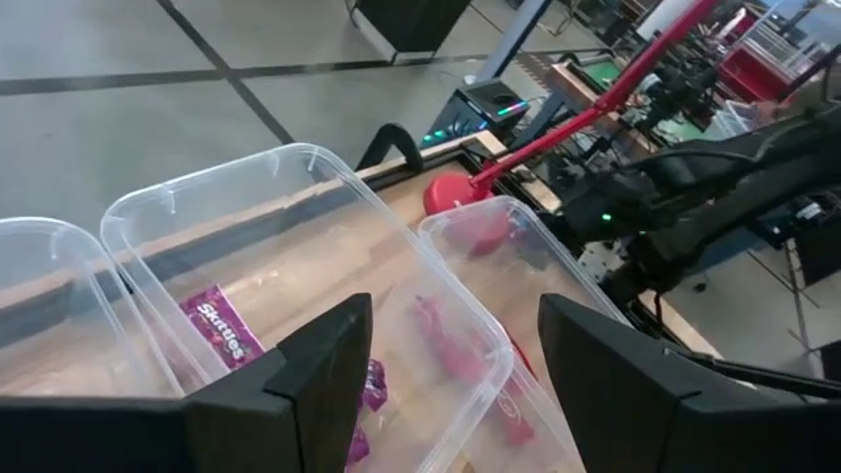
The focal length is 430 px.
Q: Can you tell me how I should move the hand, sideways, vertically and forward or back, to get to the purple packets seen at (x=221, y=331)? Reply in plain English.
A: Approximately 19.5 centimetres to the left, 15.5 centimetres down and 23.7 centimetres forward.
